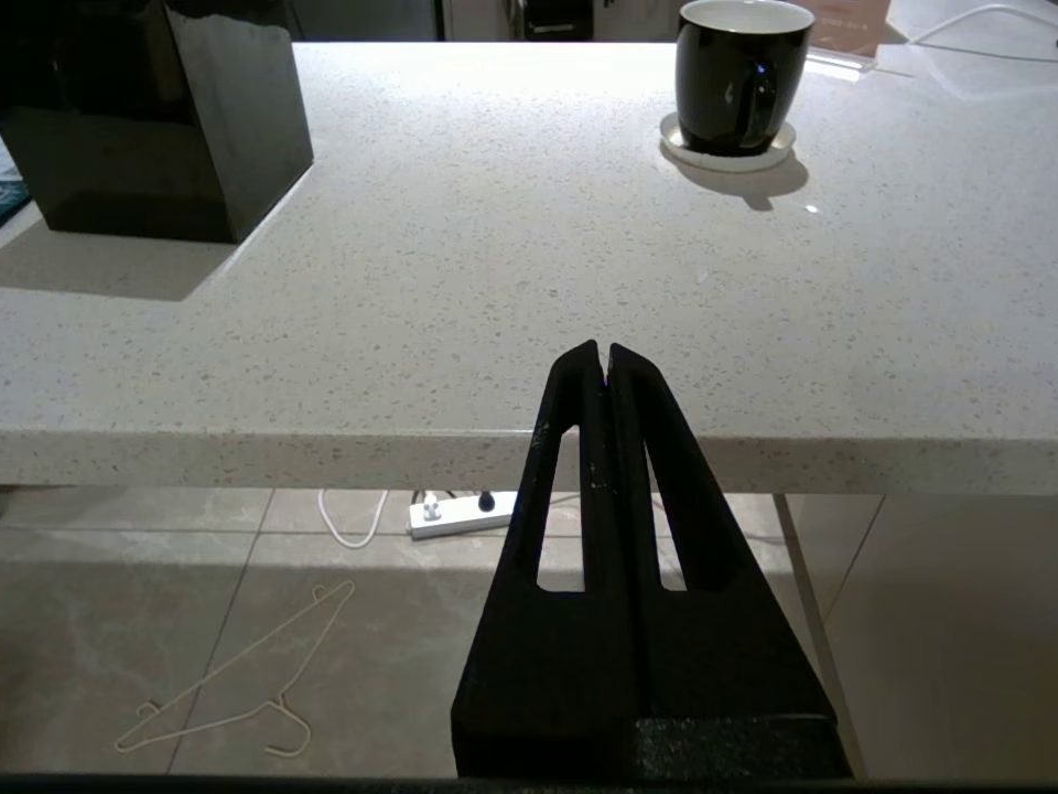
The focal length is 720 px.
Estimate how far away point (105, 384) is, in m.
0.358
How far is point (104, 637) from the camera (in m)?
1.211
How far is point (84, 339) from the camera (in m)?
0.386
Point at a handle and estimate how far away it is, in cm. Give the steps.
Position in the image: (758, 92)
Edges: (757, 144), (762, 64)
Apparent size = sqrt((762 - 757)**2 + (144 - 64)**2) = 80 px
Real size ~ 5.5 cm
Depth = focal length * real size / apparent size = 720 * 5.5 / 80 = 49.5 cm
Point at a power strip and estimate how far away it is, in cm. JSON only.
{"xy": [445, 516], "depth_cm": 134.7}
